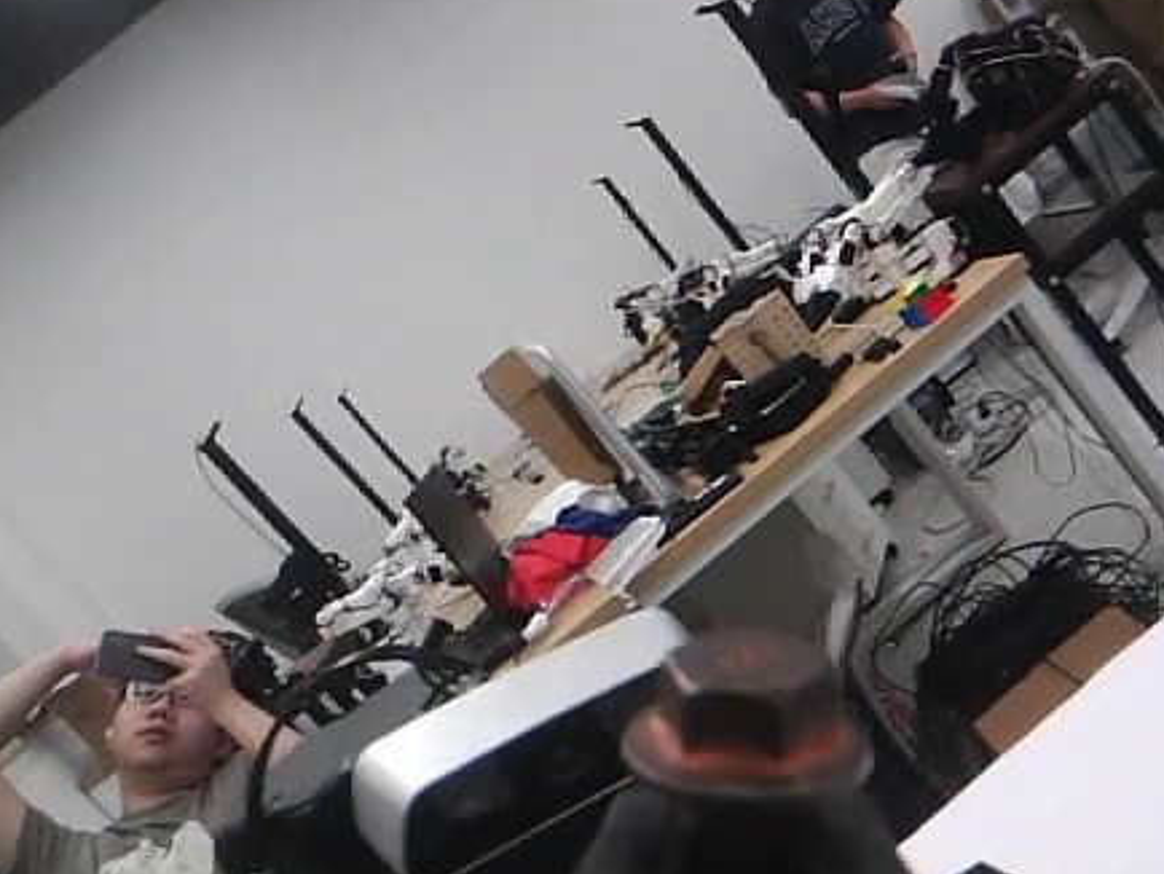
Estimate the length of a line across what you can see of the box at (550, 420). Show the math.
Real span ≈ 26.7 cm
Edges: (496, 362), (606, 480)
Span in pixels = √((606 - 496)² + (480 - 362)²) = 161 px
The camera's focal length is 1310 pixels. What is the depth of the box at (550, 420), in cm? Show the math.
Depth = focal length · real span / span in pixels = 1310 · 26.7 / 161 = 217.2 cm
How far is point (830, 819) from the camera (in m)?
0.107
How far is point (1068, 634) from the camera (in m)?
2.048
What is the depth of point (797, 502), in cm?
299.5
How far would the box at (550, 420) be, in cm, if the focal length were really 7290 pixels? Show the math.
Depth = focal length · real span / span in pixels = 7290 · 26.7 / 161 = 1209.0 cm
